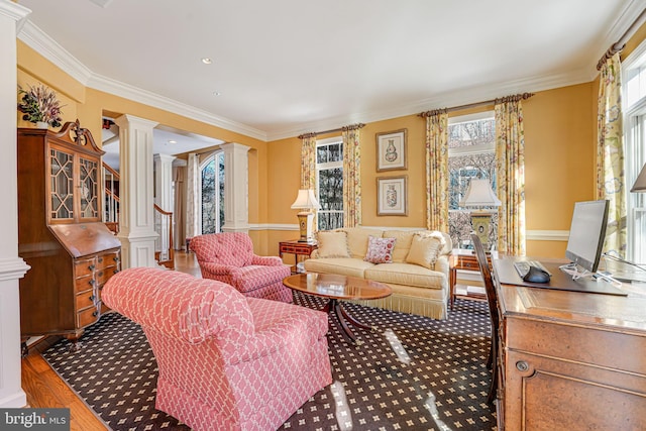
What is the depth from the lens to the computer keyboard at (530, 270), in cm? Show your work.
Edges: (516, 272), (548, 272)
True span across the line of sight: about 22.2 cm
Span in pixels = 548 - 516 = 32 px
Focal length: about 290 px
Distance = focal length * true span / span in pixels = 290 * 22.2 / 32 = 201.2 cm
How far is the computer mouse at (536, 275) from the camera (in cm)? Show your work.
Edges: (525, 274), (550, 281)
True span across the line of sight: about 13.7 cm
Span in pixels = sqrt((550 - 525)^2 + (281 - 274)^2) = 26 px
Distance = focal length * true span / span in pixels = 290 * 13.7 / 26 = 152.8 cm
